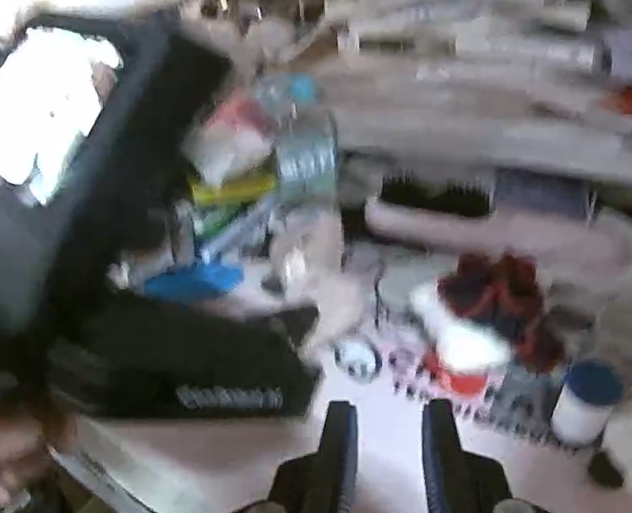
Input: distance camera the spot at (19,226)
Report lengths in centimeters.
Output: 11.2 centimeters
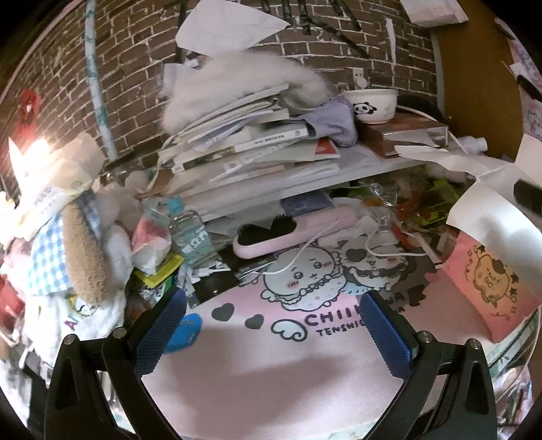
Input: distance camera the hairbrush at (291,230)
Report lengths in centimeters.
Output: 29.4 centimeters
